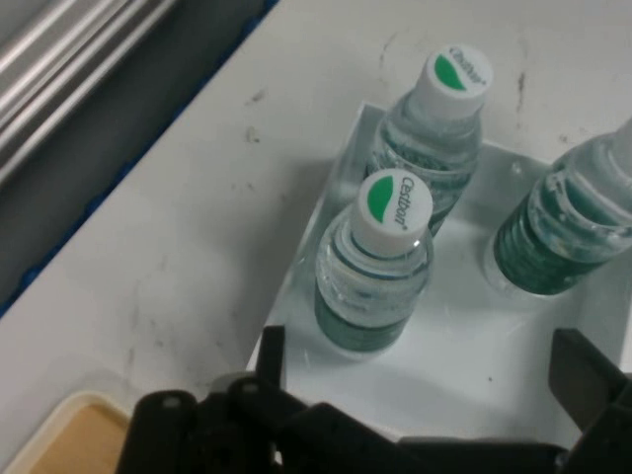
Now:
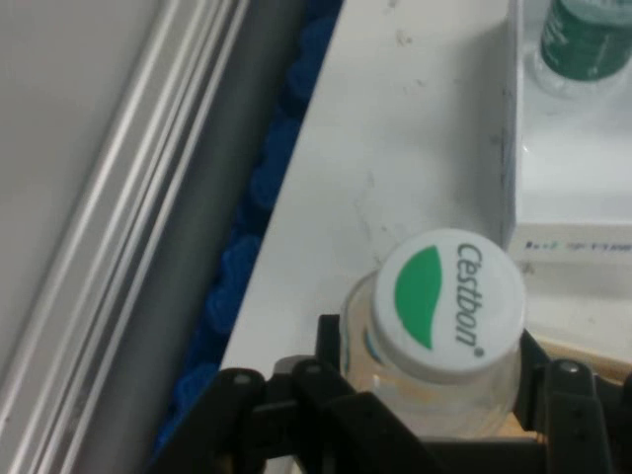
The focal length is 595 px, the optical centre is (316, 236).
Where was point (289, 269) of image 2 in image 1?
[39, 332]
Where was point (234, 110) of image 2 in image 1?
[95, 131]
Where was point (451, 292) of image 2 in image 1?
moved
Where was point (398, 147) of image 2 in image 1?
[203, 242]
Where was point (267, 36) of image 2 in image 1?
[161, 70]
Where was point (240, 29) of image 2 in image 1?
[123, 57]
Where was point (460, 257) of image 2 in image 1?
moved
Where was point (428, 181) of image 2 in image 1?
[216, 286]
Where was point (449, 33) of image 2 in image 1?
[296, 147]
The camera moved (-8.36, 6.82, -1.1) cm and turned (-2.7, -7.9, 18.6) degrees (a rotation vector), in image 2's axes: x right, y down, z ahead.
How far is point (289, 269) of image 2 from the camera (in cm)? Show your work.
Same point in image 1: (39, 332)
Lens distortion: small
Without the rotation = (39, 332) rotated by (2.7, 7.9, -18.6) degrees = (171, 366)
Parallax in x = 171 − 289 = -118 px
Pixels from centre = 171 − 316 = -145 px
Depth = (focal length × move right − pixels from centre × move ahead) / parallax = (595 × (-8.36) − (-145) × (-1.1)) / (-118) = (-4974.2 − 159.5) / (-118) = -5133.7 / (-118) = 43.5 cm
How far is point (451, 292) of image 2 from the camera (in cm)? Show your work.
Same point in image 1: it moved, so can't triangulate
Depth ≈ 13.7 cm
